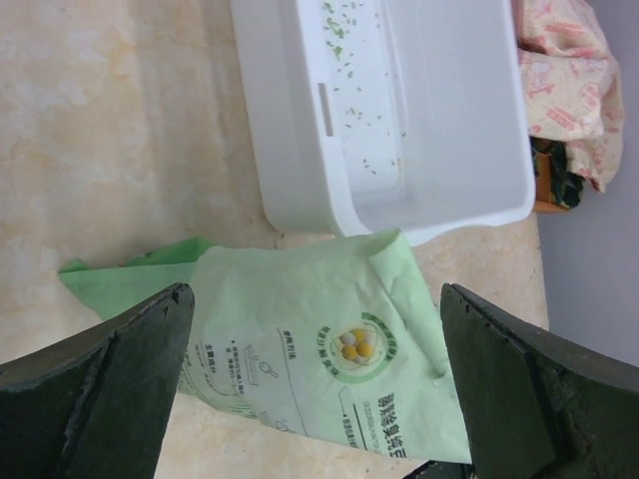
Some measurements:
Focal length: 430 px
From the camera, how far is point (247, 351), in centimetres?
26.1 cm
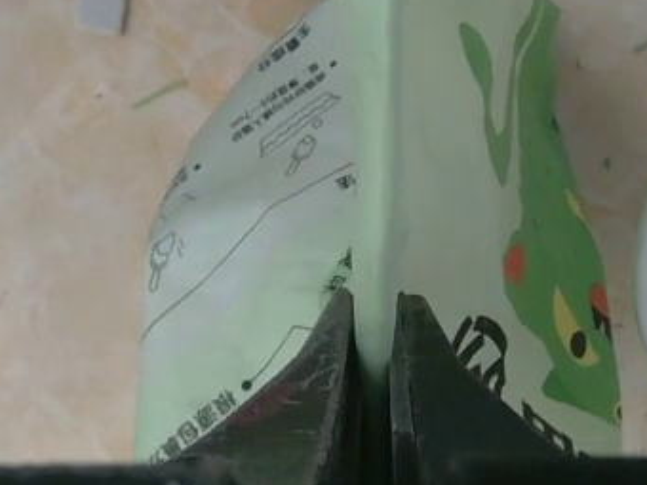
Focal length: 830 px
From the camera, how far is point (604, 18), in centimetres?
31.3 cm
